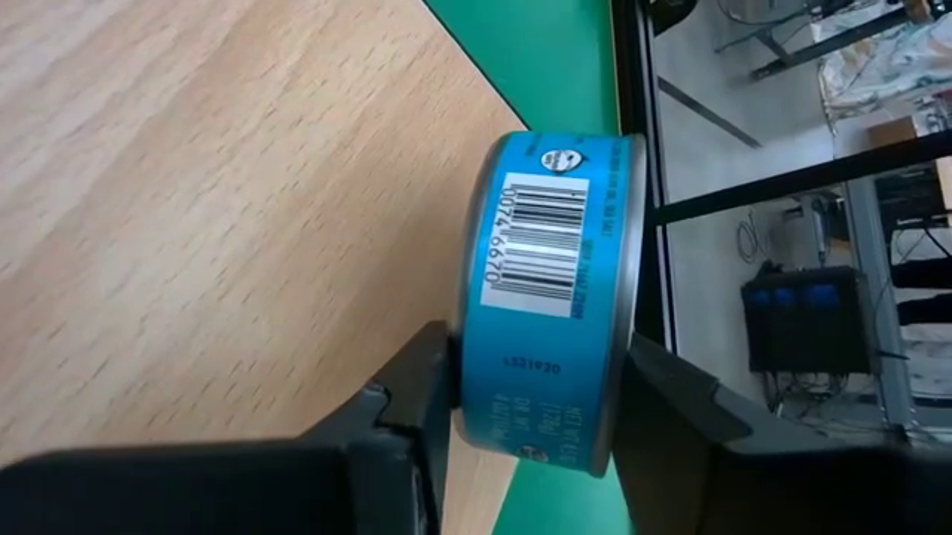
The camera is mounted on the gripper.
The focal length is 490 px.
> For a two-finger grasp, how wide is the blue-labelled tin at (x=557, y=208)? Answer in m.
0.03 m.
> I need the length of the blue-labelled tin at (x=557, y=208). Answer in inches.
3 in.
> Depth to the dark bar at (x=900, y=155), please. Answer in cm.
15 cm.
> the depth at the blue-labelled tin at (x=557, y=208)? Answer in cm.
9 cm.
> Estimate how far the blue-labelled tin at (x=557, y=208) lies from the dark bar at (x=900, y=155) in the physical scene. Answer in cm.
13 cm.
